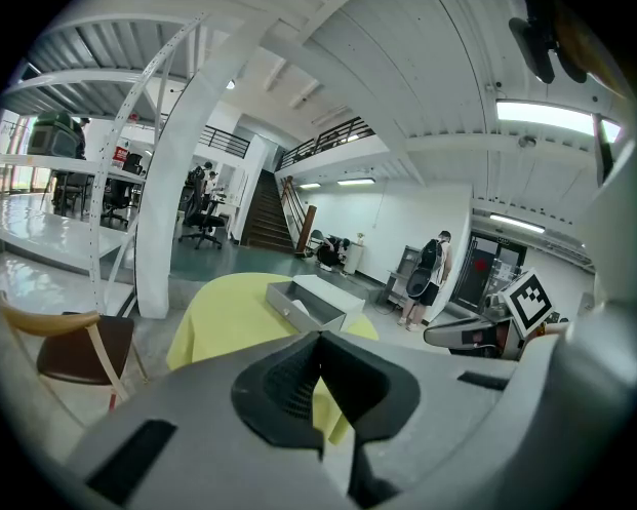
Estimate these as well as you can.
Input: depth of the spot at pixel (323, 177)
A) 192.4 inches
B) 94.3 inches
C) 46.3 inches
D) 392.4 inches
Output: A
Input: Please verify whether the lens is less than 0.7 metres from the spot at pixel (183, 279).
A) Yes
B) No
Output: B
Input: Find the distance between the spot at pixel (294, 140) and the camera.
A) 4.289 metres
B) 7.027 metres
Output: B
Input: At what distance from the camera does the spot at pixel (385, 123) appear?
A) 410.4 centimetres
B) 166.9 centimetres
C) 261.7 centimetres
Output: B
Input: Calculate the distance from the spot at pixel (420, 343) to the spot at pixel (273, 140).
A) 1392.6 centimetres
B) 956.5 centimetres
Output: B
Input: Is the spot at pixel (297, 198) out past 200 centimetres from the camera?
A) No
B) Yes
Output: B
